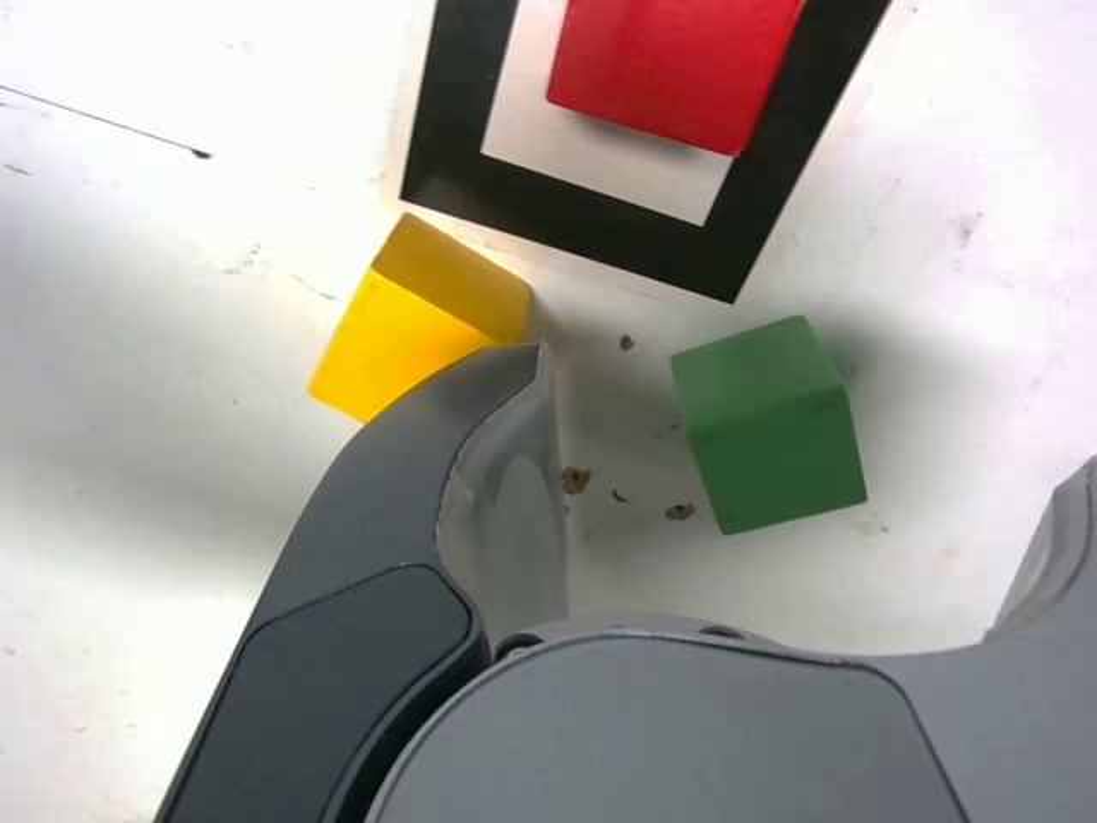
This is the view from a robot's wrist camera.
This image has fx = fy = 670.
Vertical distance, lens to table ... 17.7 cm
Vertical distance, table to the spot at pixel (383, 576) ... 12.7 cm
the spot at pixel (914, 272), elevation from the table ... 0.0 cm
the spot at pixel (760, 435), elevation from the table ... 4.0 cm
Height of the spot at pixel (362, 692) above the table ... 14.0 cm
